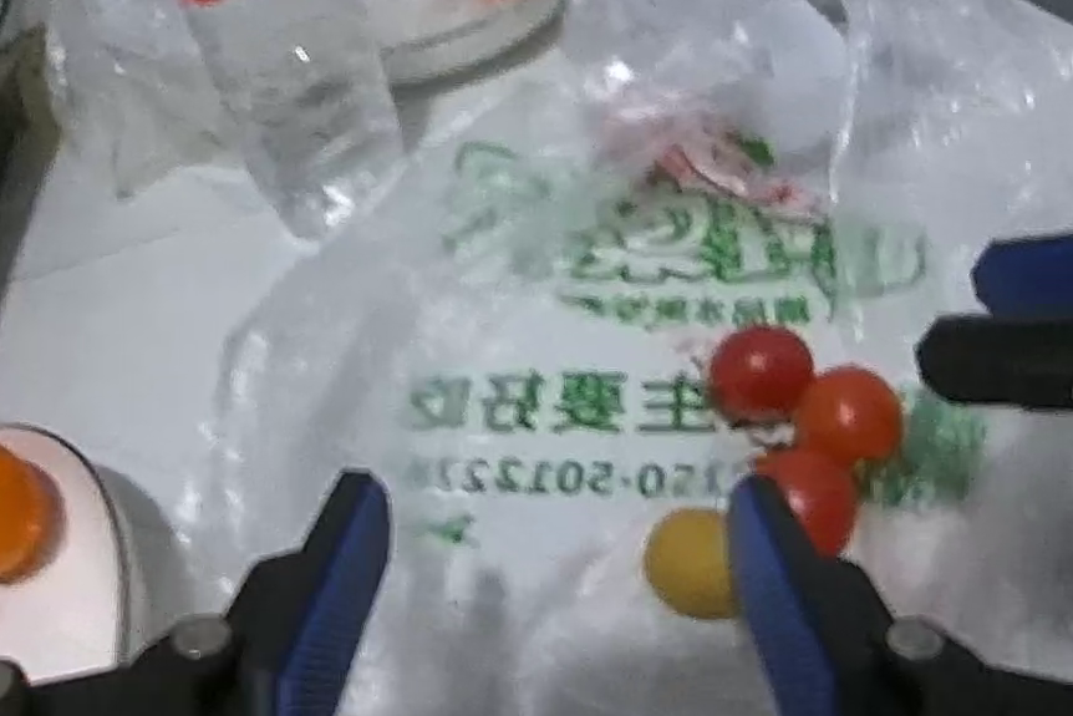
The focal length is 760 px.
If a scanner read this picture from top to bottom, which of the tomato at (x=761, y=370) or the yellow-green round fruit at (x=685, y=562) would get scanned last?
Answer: the yellow-green round fruit
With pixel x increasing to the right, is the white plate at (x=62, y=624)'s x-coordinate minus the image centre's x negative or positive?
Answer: negative
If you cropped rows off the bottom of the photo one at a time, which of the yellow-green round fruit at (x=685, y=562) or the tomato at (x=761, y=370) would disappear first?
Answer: the yellow-green round fruit
